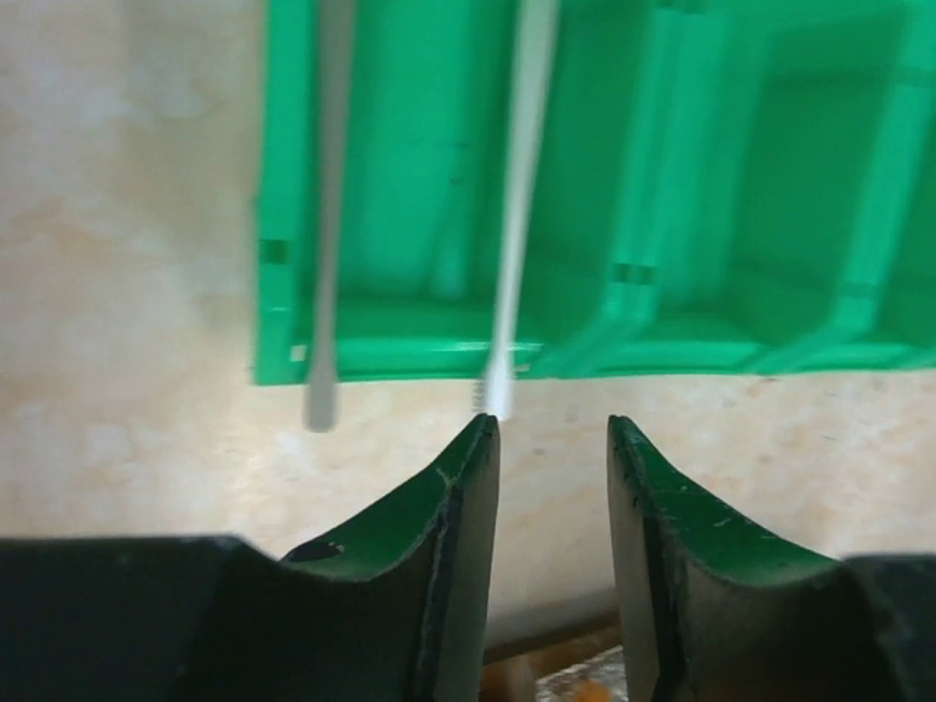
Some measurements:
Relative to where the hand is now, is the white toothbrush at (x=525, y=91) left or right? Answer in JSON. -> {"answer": "left"}
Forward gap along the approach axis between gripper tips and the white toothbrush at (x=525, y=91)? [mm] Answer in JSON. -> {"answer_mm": 151}
